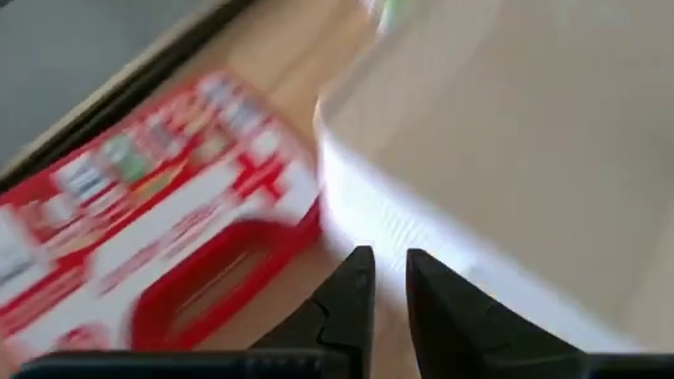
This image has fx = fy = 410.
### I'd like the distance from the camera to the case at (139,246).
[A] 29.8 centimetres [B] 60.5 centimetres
A

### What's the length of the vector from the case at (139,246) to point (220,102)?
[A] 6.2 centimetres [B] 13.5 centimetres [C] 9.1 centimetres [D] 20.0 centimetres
B

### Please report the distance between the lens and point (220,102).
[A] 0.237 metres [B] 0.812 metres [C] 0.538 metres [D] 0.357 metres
D

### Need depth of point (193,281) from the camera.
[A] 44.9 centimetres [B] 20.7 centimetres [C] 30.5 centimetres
C

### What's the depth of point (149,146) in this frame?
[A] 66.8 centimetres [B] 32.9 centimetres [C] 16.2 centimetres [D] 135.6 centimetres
B

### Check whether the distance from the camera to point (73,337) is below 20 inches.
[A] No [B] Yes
B

